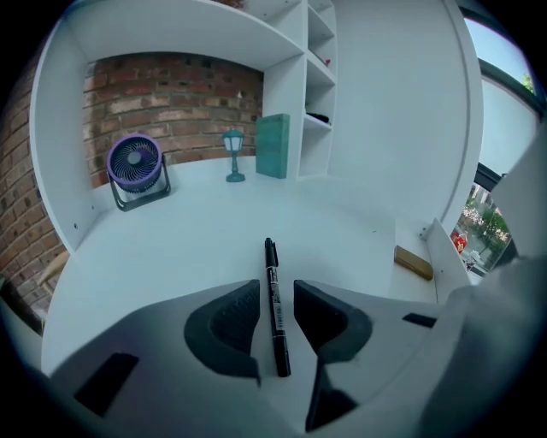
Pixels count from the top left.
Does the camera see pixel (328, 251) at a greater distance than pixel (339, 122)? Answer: no
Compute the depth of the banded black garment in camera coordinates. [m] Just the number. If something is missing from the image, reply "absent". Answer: absent
